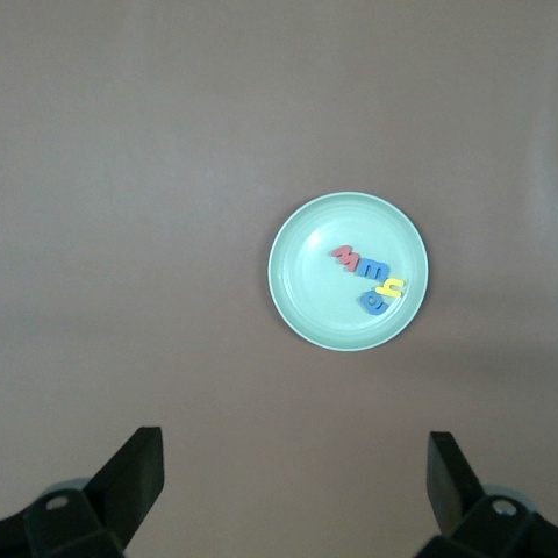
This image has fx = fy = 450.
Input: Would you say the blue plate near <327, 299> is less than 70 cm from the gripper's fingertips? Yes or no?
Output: yes
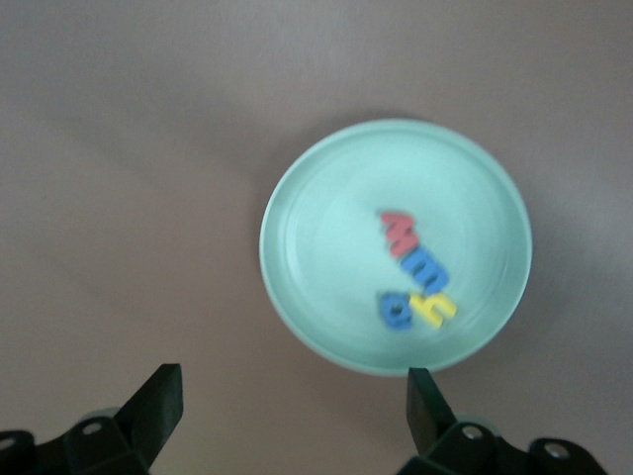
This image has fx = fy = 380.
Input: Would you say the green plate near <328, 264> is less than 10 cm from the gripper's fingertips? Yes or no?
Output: no
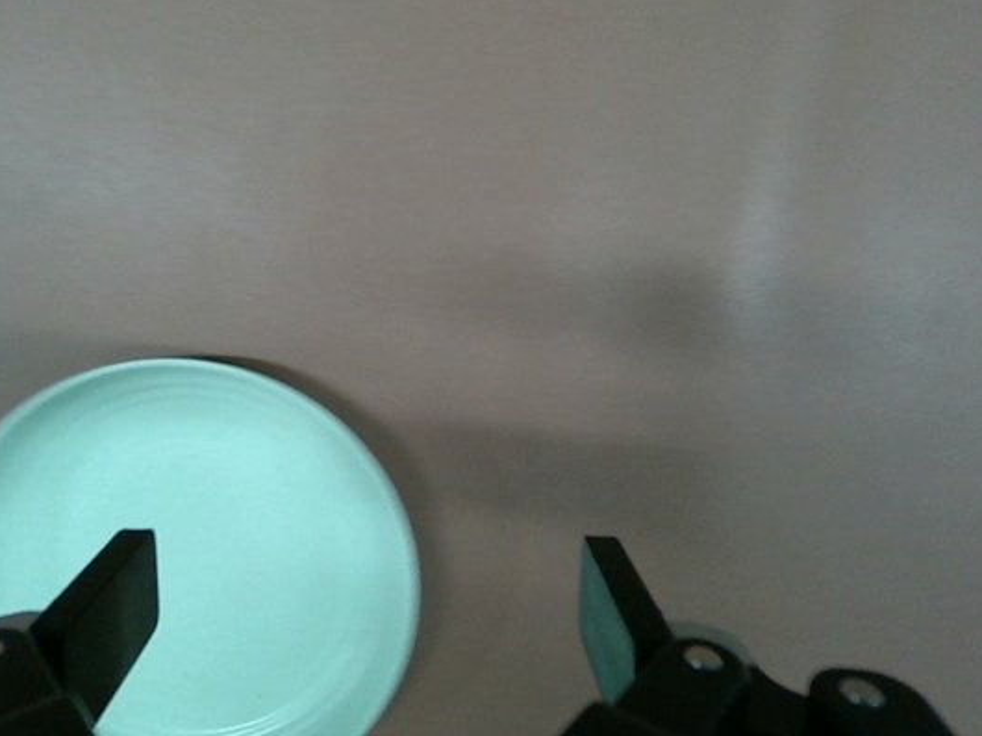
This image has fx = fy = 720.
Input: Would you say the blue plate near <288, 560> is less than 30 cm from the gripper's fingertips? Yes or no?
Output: yes
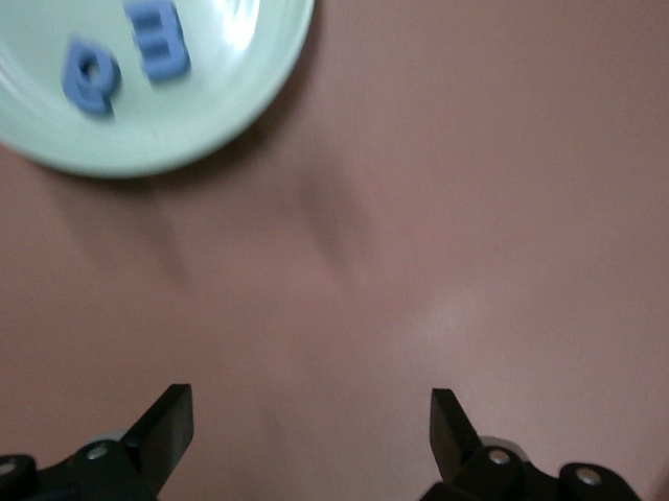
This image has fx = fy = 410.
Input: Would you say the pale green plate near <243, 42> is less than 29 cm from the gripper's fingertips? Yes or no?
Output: yes
